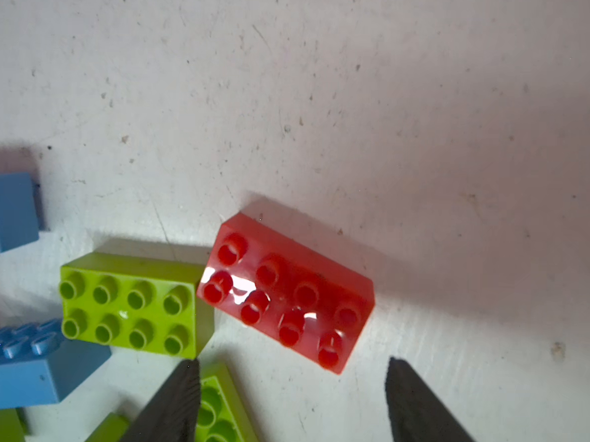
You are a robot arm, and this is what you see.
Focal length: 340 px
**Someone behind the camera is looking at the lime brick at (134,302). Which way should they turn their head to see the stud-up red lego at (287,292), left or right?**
Right

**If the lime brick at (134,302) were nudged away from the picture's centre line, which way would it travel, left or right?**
Left

